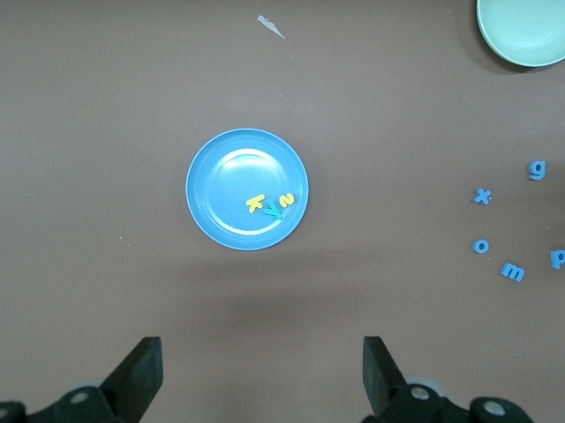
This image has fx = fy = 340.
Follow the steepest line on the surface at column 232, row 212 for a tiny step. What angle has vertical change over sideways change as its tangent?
2 degrees.

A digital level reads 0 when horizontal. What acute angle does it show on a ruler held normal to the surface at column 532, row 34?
89 degrees.

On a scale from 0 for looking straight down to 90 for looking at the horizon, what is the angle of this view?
6 degrees.

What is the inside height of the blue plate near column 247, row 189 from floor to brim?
0.7in.

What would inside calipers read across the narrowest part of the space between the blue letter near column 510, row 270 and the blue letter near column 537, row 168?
6.0in.

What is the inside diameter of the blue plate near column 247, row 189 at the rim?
7.3in.

